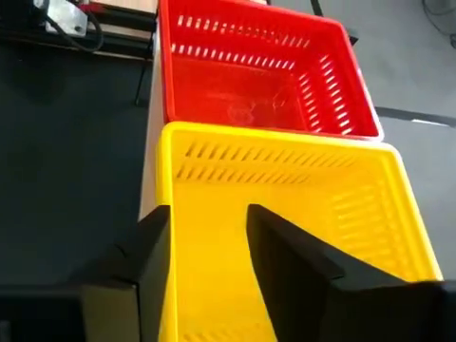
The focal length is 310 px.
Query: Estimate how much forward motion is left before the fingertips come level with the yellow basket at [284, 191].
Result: Roughly 115 mm.
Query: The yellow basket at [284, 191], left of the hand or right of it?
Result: I'm going with right.
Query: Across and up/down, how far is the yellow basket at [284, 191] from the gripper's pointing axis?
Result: Shift 61 mm right and 41 mm down.
